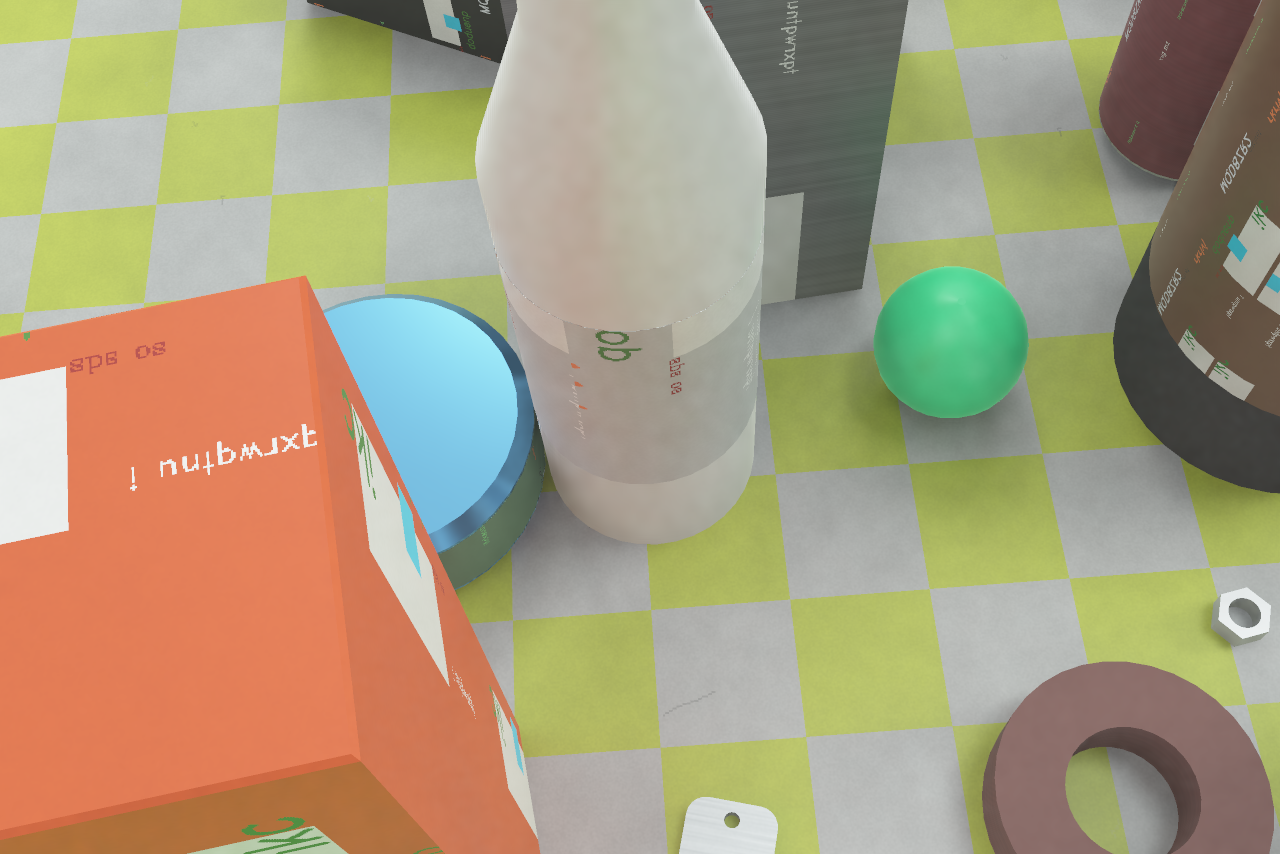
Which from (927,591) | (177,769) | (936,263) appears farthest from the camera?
(936,263)

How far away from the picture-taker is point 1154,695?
0.35 meters

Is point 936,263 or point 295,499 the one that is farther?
point 936,263

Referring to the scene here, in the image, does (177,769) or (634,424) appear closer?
(177,769)

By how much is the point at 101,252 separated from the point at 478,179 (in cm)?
22.0

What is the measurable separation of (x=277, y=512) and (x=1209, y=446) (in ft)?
0.98

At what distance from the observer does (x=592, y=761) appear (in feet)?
1.20

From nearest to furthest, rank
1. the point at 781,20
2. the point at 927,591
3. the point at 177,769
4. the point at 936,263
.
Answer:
the point at 177,769
the point at 781,20
the point at 927,591
the point at 936,263

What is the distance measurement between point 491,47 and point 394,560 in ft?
1.00

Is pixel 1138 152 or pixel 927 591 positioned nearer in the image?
pixel 927 591

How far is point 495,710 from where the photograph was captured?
0.32m

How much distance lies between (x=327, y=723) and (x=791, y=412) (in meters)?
0.27

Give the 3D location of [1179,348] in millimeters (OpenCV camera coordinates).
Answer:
(143, -21, 370)

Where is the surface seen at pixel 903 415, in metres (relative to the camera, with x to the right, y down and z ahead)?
(0.077, -0.003, 0.409)

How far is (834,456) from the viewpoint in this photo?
0.40 m

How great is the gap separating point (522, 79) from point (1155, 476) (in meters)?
0.23

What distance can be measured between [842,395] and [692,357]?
0.12m

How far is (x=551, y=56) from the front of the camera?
24.4cm

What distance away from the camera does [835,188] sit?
382 millimetres

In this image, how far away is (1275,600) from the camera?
377 millimetres

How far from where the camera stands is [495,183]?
0.903ft

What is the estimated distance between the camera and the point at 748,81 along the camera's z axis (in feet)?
1.11

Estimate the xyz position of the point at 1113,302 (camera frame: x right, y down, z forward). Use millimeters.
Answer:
(143, -38, 423)
